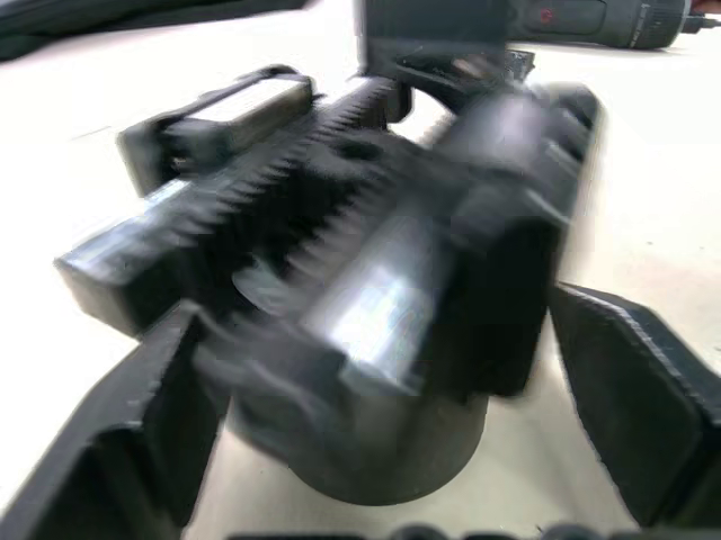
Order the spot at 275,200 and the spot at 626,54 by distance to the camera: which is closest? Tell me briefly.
The spot at 275,200 is in front.

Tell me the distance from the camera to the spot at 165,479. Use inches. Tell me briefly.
About 2.6 inches.

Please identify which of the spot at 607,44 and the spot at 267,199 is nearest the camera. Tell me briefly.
The spot at 267,199, by the look of it.

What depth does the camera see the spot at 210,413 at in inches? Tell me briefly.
Around 3.2 inches.

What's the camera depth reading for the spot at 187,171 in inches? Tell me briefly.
Somewhere near 3.2 inches.

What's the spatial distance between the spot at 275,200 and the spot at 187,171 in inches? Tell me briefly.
approx 0.7 inches

